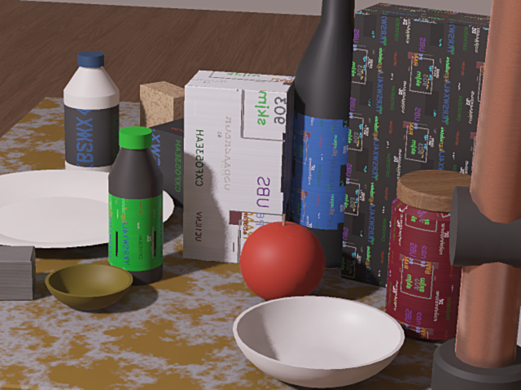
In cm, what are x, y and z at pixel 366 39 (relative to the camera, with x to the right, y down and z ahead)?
(9.5, -13.9, 114.4)

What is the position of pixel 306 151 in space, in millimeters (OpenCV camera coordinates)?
(44, -41, 1221)

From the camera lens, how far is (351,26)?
3.930ft

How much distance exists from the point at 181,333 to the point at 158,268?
4.66 inches

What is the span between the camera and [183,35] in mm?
5288

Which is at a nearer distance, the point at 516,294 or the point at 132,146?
the point at 516,294

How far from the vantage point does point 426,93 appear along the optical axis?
1131mm

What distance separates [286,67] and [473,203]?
12.776ft

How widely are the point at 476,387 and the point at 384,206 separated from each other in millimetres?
261

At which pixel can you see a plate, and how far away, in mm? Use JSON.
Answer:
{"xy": [57, 208], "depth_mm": 1377}

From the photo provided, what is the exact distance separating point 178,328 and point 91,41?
4.135 meters

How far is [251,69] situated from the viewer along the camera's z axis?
4.748 m

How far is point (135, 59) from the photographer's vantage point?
484.2 centimetres

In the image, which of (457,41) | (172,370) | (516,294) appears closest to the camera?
(516,294)

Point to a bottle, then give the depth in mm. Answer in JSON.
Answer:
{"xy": [136, 208], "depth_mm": 1168}

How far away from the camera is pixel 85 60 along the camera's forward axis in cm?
145.6

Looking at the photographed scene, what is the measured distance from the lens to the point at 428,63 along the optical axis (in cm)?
112.2

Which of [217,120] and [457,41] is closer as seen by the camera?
[457,41]

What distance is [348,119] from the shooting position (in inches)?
47.36
